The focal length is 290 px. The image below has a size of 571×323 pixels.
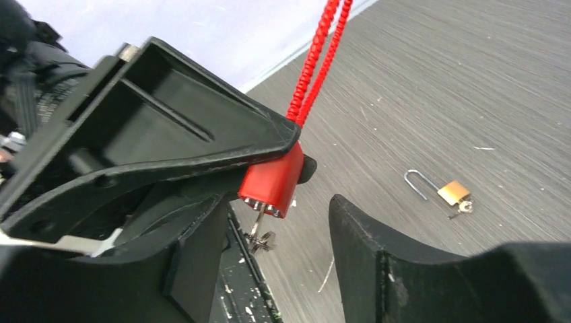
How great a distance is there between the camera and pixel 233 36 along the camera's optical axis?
67.2 cm

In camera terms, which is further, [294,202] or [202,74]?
[294,202]

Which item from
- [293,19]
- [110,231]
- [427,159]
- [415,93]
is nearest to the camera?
[110,231]

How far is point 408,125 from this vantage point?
47.7cm

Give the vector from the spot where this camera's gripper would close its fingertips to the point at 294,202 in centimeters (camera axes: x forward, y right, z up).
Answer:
(33.4, 2.4, -4.5)

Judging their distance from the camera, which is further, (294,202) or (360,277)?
(294,202)

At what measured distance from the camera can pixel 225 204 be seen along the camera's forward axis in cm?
14.3

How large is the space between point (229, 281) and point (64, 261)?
449 mm

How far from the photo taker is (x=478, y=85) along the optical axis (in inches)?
18.29

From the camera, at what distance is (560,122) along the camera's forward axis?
0.39 metres

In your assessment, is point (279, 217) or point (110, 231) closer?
point (279, 217)

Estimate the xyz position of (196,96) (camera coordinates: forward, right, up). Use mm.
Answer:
(129, -38, 30)

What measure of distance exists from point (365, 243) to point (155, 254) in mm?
57

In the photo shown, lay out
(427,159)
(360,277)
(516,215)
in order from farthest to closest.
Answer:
(427,159) → (516,215) → (360,277)

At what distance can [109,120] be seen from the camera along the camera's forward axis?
4.96 inches

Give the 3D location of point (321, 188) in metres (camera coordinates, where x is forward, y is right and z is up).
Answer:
(0.480, 0.065, -0.038)

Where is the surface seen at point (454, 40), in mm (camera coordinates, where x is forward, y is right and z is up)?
(528, 316, 230)

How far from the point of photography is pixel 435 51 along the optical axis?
1.744 feet

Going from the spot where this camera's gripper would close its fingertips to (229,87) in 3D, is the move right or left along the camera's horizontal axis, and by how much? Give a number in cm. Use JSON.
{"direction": "left", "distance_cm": 1.9}

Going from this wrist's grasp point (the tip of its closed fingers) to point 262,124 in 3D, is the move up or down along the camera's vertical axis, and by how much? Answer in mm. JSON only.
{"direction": "up", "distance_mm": 34}

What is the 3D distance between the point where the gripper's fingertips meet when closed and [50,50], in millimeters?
175

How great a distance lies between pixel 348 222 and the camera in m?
0.10

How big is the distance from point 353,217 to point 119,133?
10.7cm

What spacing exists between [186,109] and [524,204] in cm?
42.0

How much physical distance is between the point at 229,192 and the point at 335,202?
0.180 ft

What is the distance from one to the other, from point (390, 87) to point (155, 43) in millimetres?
486

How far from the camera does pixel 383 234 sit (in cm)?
9.0
